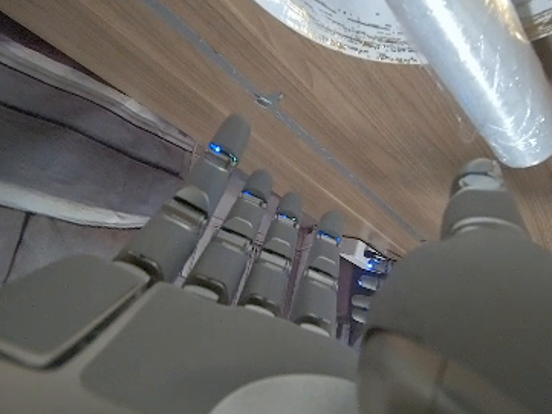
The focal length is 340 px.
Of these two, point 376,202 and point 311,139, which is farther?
point 376,202

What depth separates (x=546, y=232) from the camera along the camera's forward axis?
0.429m

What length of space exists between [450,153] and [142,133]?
1.606 ft

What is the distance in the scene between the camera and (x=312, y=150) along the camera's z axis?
1.631 ft

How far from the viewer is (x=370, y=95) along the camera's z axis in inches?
12.93

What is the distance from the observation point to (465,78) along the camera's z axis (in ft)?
0.618

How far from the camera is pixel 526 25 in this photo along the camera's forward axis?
0.627 feet

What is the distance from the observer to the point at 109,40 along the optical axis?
45.0 centimetres

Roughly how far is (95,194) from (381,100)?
446 mm

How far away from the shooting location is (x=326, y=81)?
33.9 cm

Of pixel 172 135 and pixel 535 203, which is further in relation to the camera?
pixel 172 135

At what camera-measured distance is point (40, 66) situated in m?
0.538

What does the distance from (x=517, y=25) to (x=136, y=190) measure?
555 mm

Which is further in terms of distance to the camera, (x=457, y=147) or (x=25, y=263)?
(x=25, y=263)

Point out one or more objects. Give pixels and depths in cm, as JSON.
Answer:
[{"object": "roll", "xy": [465, 42], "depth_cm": 17.0}]

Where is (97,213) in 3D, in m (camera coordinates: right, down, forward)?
(-0.268, 0.011, 0.556)

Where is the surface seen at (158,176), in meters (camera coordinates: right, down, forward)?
(-0.199, -0.047, 0.622)

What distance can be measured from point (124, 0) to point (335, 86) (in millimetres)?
217
